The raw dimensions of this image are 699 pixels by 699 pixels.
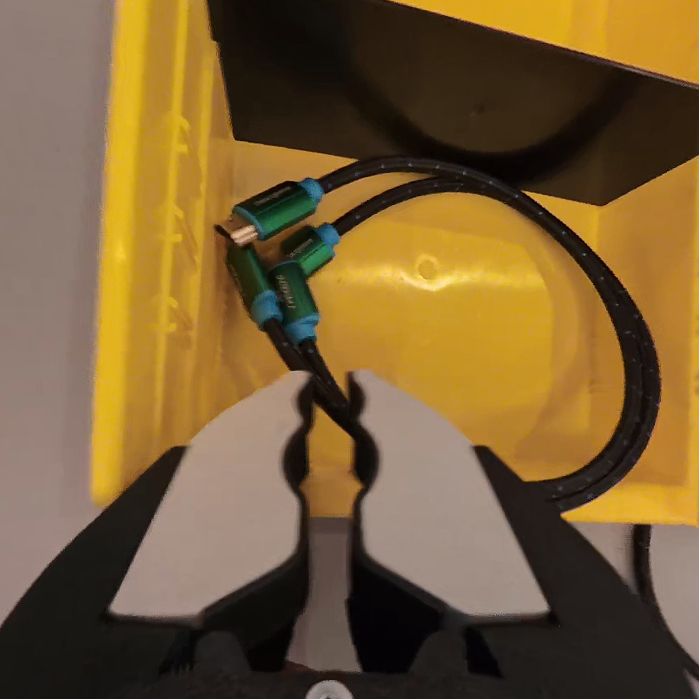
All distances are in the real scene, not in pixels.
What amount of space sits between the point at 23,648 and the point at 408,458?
0.228 ft

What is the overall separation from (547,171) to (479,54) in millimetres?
78

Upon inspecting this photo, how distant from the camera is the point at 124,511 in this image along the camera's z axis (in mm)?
74

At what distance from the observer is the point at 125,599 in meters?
0.059

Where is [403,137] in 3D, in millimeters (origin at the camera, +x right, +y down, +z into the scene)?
(21, -85, 195)

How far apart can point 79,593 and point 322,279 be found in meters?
0.159

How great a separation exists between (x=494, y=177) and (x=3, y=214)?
20.6 cm

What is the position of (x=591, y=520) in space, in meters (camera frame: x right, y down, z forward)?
(0.091, 0.066, 0.159)

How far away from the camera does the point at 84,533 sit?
6.9cm

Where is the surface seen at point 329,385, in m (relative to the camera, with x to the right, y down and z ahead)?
(-0.007, 0.013, 0.144)

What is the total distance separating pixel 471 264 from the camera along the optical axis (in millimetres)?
220

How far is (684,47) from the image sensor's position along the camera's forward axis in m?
0.209

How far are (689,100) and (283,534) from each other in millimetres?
195

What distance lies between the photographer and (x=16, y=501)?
158mm

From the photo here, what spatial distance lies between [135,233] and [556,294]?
202 mm

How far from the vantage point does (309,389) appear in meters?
0.119

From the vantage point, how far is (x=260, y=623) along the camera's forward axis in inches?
2.51

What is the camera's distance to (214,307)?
0.162 m
